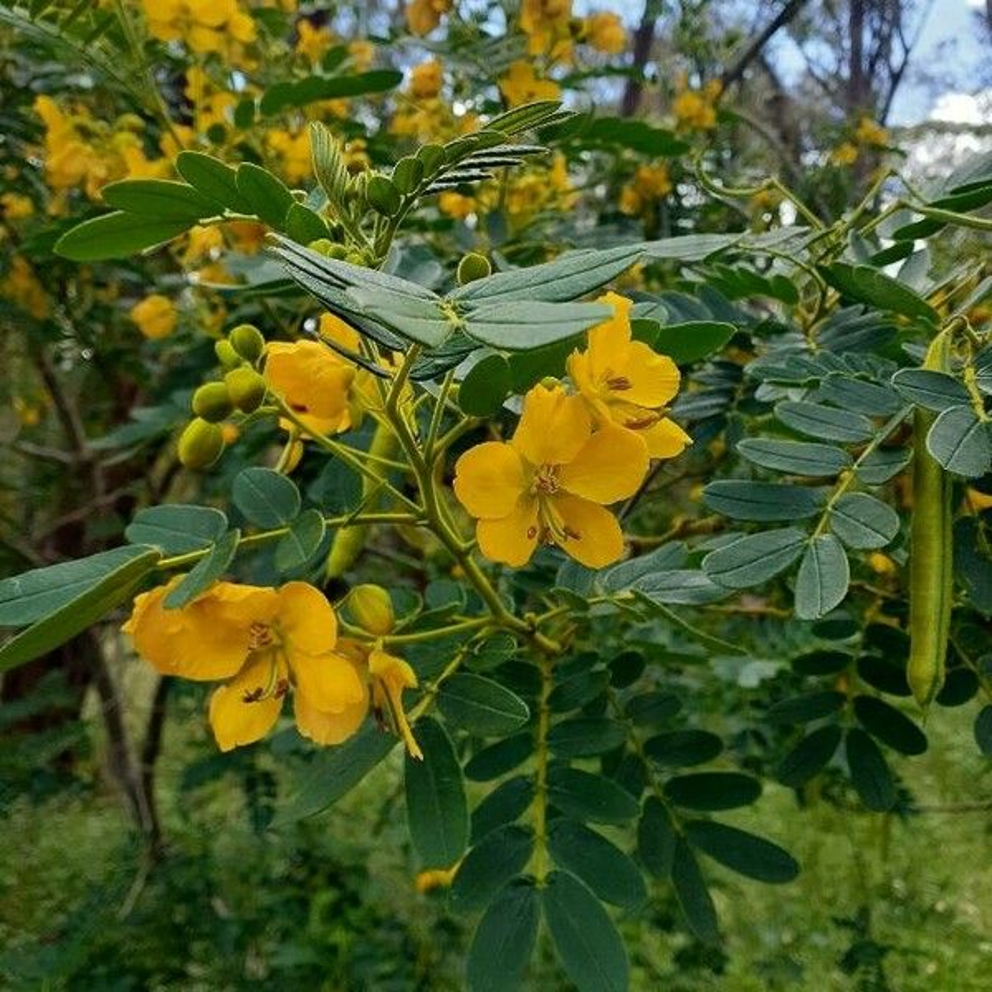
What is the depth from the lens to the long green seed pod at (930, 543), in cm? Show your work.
Edges: (930, 343), (930, 703)
Actual size parallel to the image plane ≈ 7.3 cm
Size in the image = 703 - 343 = 360 px
Focal length ≈ 990 px
Distance from the camera = focal length * actual size / size in the image = 990 * 7.3 / 360 = 20.1 cm
